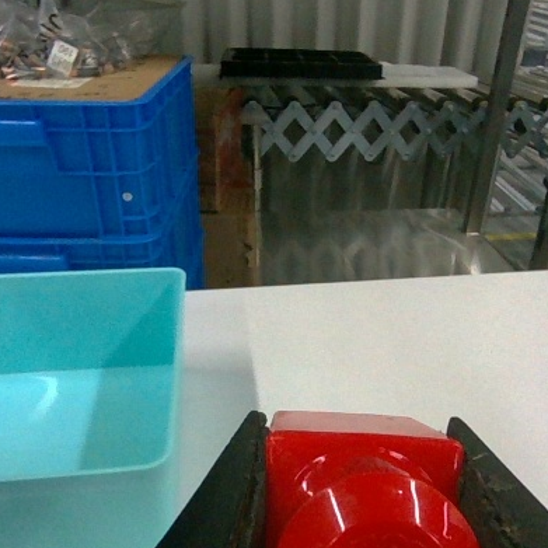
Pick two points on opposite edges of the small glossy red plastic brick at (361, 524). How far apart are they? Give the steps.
Physical size ≈ 2.6 cm
Edge pixels: (266, 524), (467, 524)
Apparent size = 467 - 266 = 201 px
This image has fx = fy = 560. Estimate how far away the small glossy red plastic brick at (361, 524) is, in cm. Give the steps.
Distance from the camera = focal length × physical size / apparent size = 560 × 2.6 / 201 = 7.2 cm
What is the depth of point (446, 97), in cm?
160.0
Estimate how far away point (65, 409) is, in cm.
47.7
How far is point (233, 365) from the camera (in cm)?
54.5
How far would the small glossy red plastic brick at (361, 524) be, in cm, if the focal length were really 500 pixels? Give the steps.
Distance from the camera = focal length × physical size / apparent size = 500 × 2.6 / 201 = 6.5 cm
